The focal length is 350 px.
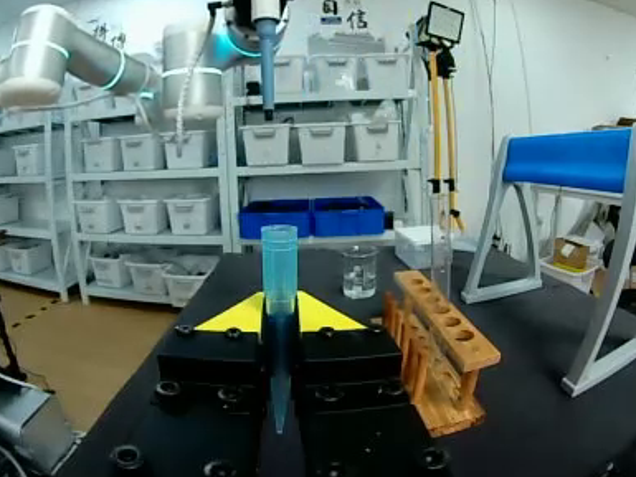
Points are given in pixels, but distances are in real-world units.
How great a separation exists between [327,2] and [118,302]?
278.7 centimetres

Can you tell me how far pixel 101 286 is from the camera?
7.245 feet

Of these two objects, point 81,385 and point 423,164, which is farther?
point 423,164

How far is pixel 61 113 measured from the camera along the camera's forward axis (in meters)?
1.93

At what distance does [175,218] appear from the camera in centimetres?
206.8

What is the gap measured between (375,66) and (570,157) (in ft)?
5.88

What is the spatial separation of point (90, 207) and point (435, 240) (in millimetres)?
2311

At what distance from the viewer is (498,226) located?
263.6 cm

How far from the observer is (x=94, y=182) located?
2.40 m

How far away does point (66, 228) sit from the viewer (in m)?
2.27

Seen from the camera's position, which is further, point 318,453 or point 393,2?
point 393,2

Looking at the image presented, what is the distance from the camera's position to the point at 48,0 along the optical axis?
6.350ft

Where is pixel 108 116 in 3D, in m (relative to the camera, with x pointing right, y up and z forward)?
(-1.380, 0.758, 1.887)

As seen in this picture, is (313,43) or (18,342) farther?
(313,43)

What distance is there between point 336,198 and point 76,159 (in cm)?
201.6

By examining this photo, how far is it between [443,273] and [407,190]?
2.23 metres

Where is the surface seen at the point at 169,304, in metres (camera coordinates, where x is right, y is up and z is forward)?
(-1.026, -0.502, 2.284)

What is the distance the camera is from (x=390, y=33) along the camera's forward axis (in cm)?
231.0

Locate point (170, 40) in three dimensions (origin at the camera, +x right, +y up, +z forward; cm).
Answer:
(-22.6, 29.9, 43.8)

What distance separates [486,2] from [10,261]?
473.9 centimetres

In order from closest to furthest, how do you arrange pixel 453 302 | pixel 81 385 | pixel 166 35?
pixel 166 35
pixel 453 302
pixel 81 385

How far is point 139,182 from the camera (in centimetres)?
241.6

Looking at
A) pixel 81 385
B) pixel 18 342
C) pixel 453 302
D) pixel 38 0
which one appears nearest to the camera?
pixel 453 302
